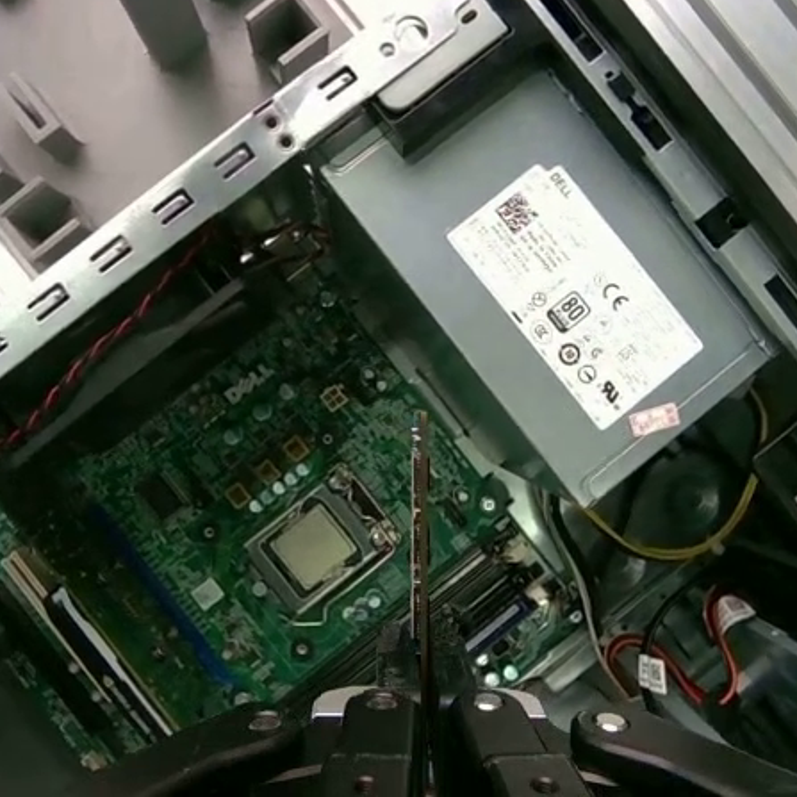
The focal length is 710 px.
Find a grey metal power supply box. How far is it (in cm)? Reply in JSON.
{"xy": [542, 275], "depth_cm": 21.9}
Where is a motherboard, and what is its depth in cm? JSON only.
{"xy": [209, 564], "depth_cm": 35.2}
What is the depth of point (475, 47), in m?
0.208
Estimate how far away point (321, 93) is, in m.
0.204
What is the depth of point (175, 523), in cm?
35.2
